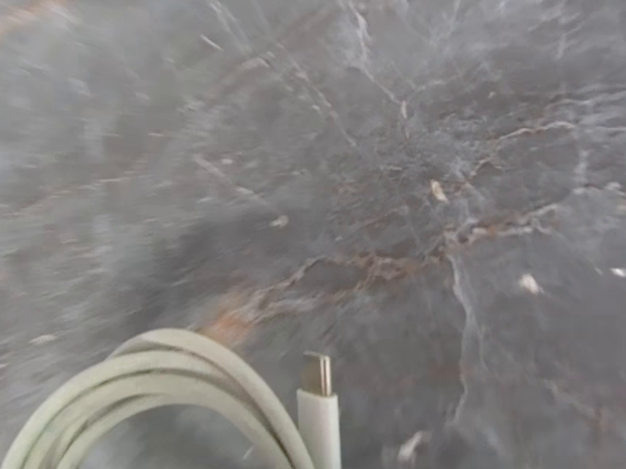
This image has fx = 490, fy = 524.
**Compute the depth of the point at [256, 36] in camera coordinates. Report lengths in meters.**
0.135 m

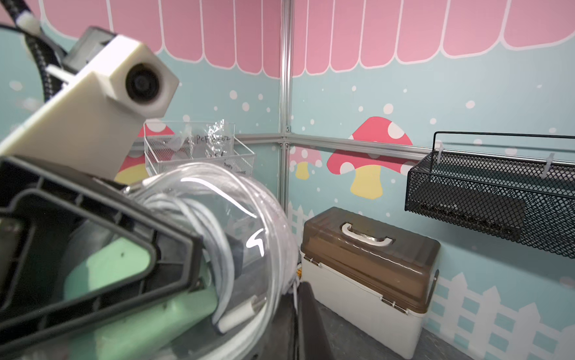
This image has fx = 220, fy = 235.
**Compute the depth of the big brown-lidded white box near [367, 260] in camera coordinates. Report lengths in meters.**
0.513 m

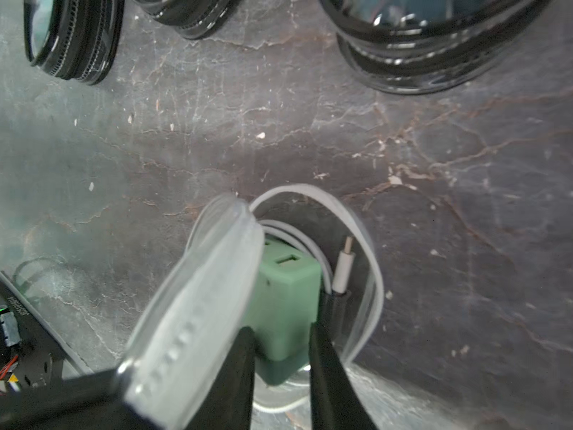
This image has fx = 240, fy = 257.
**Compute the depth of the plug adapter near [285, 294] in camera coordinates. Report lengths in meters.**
0.089 m

